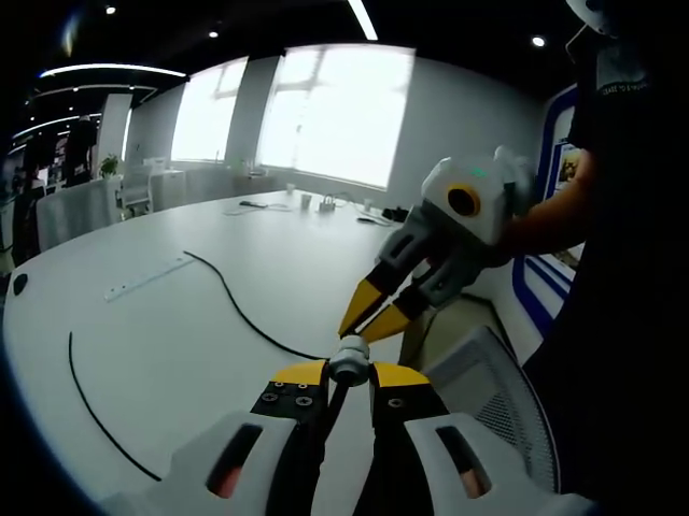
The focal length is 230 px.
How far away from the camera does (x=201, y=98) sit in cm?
281.3

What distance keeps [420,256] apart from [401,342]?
293 mm

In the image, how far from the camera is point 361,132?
2.349 metres

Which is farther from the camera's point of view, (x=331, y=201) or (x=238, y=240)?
(x=331, y=201)

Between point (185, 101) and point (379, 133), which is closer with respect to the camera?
point (379, 133)

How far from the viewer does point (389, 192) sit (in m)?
2.432

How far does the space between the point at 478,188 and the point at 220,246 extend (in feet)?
2.399

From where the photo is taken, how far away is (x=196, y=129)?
3016 millimetres

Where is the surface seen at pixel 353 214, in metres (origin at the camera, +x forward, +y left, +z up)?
(1.554, -0.037, 0.320)

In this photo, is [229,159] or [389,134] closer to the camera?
[389,134]

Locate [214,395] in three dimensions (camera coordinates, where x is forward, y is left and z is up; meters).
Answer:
(0.233, 0.183, -0.185)

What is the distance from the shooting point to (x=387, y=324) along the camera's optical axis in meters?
0.169

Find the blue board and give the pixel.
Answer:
[554, 173]

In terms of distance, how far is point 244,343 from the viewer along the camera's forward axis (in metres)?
0.343

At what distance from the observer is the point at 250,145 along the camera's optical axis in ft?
9.075

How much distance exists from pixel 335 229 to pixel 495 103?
93.99 inches

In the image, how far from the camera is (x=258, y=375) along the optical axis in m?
0.292

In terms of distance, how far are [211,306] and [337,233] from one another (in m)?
0.710
